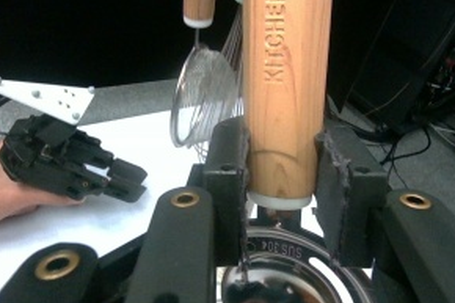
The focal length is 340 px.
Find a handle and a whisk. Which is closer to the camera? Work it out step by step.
Handle: pixel (287, 62), depth: about 9.0 cm
Whisk: pixel (207, 96), depth: about 20.4 cm
Compare the depths: 9.0 < 20.4
Closer: handle
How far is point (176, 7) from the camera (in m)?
1.415
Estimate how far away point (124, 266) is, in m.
0.066
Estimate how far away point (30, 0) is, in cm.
109.2
